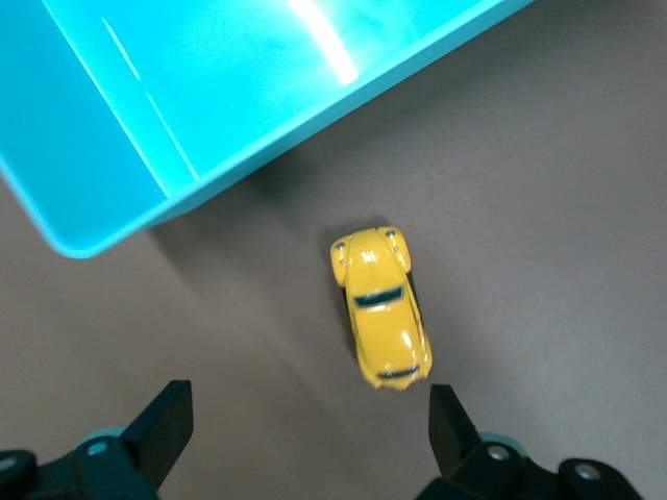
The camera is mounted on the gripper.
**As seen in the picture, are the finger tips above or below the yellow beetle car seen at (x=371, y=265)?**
below

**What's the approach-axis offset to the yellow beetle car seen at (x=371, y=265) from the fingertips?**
about 7.1 centimetres

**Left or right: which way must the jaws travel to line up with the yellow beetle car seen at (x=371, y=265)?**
right

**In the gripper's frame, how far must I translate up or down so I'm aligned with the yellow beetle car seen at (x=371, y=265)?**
5.0 centimetres up

